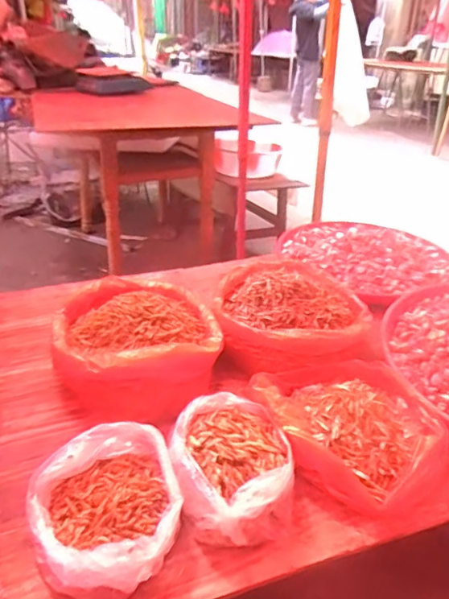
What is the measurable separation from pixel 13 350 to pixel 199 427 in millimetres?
489

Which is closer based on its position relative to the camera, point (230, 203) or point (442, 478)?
point (442, 478)

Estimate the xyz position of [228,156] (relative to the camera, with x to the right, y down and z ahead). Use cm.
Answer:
(2.2, -69.9, 228.6)

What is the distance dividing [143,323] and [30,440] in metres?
0.277

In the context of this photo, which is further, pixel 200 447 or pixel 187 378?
pixel 187 378

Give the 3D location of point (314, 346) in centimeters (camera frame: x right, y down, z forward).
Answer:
(16.8, 8.8, 87.3)

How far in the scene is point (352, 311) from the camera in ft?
3.351

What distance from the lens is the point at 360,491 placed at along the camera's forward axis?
26.54 inches

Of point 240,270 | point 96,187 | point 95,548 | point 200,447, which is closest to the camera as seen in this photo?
point 95,548

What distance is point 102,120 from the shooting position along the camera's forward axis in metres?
1.879

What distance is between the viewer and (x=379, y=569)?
107.6cm

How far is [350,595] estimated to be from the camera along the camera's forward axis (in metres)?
1.072

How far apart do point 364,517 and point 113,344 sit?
1.665 feet

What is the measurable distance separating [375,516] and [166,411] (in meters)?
0.358

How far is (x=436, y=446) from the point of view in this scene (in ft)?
2.358

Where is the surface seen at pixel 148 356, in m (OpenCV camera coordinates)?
(-0.126, 0.094, 0.774)

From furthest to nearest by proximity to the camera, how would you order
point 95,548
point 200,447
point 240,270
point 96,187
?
point 96,187
point 240,270
point 200,447
point 95,548

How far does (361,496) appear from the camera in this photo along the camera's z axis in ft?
2.203

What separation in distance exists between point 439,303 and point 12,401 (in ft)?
3.116

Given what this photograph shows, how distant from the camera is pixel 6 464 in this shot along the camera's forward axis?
75.1 centimetres

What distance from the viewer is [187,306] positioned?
1.011 metres

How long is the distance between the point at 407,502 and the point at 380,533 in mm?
62

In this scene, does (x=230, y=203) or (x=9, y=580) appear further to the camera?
(x=230, y=203)
